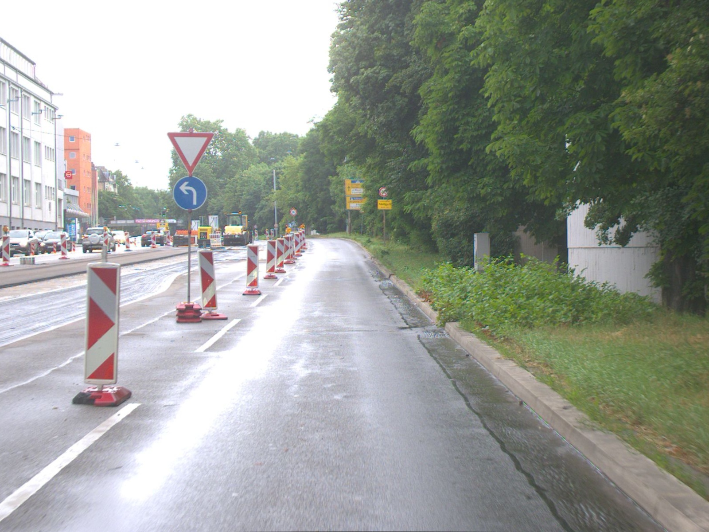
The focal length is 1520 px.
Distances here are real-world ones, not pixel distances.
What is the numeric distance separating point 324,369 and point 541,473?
7602mm

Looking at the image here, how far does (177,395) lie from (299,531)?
6125 millimetres

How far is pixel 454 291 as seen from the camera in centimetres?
3033

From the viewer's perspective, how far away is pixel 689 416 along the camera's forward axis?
10412 mm

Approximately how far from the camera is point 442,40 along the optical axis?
41374mm

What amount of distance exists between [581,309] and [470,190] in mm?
21035

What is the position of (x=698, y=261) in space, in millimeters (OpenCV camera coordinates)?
(5803, -68, 25597)

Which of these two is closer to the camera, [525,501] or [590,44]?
[525,501]

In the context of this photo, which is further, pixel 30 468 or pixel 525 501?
pixel 30 468

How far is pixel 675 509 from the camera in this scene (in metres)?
7.89

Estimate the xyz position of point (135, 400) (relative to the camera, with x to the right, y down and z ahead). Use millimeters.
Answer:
(-1983, 1214, 13785)

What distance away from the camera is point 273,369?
55.8 feet

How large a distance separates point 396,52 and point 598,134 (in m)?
27.0

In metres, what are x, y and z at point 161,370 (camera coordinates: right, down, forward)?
(-2.13, 1.14, 16.79)

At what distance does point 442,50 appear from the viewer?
42686mm

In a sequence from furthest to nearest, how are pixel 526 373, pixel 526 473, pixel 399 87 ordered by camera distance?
pixel 399 87 → pixel 526 373 → pixel 526 473

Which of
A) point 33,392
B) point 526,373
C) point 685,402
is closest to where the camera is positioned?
point 685,402

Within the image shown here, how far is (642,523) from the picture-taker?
8.53 metres

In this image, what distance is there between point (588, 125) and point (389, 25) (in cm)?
2868

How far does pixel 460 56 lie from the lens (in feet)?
133

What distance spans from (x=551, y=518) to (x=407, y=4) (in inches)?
1735

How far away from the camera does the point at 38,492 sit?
8956 mm

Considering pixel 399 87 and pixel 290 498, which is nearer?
pixel 290 498
